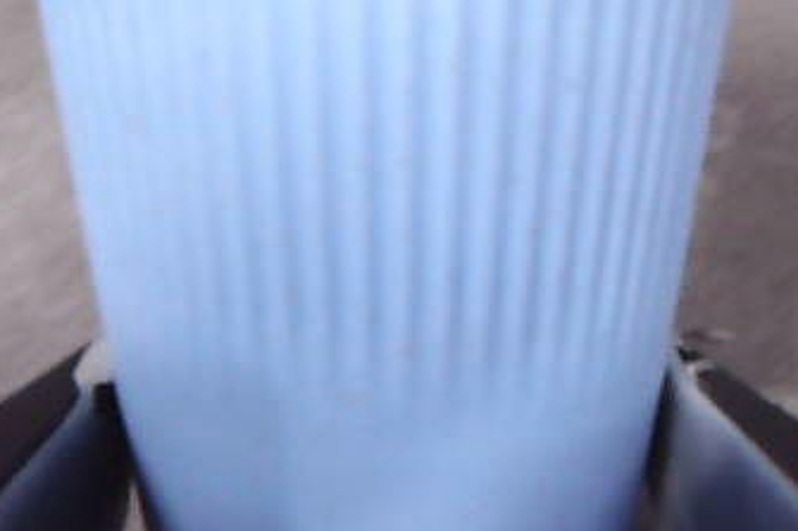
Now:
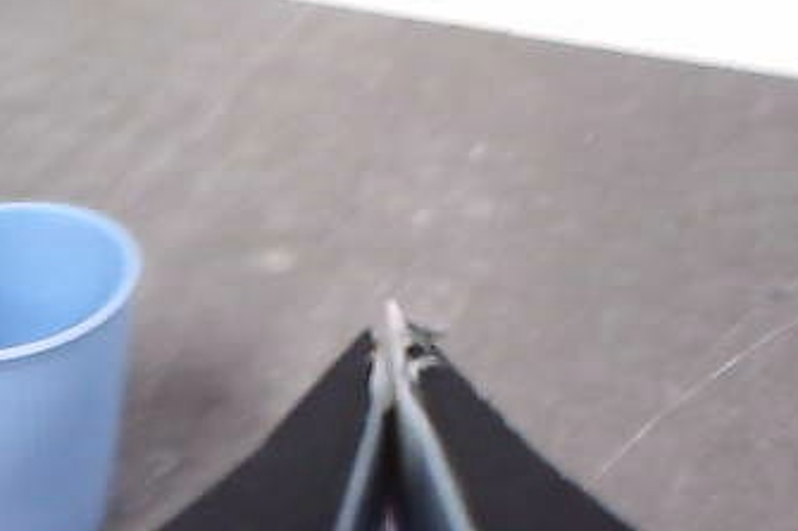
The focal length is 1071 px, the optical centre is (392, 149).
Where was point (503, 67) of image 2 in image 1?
out of view
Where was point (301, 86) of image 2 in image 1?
out of view
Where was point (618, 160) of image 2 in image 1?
out of view
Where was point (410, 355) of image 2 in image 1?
on the gripper
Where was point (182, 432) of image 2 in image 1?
out of view
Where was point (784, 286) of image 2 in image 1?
out of view
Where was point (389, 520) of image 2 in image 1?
on the gripper
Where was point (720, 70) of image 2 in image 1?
out of view
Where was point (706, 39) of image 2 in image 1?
out of view
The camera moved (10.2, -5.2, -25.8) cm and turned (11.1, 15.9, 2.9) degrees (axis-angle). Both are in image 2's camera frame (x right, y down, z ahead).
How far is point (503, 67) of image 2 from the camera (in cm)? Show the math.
Same point in image 1: out of view, so can't triangulate
Depth ≈ 73.6 cm
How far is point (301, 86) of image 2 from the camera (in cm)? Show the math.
Same point in image 1: out of view, so can't triangulate
Depth ≈ 68.9 cm
